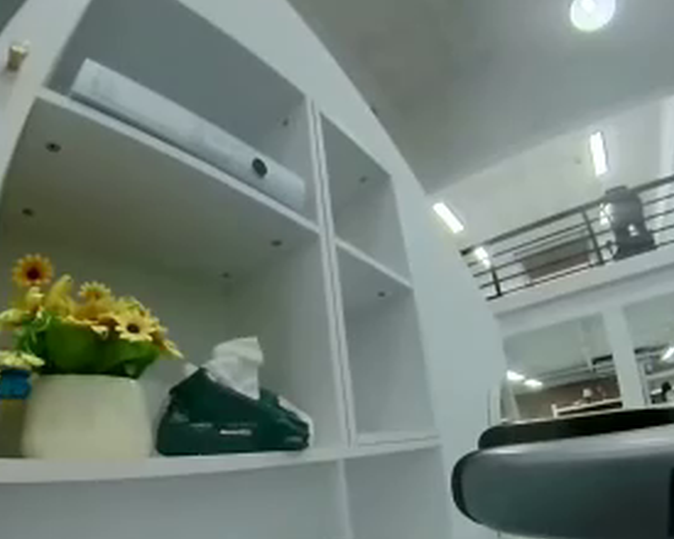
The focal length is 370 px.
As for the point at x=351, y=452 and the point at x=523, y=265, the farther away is the point at x=523, y=265.
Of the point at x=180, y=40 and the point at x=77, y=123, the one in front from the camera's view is the point at x=77, y=123.
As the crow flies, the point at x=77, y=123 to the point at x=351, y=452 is 47.3cm.
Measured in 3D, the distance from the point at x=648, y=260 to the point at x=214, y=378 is 457.4cm.
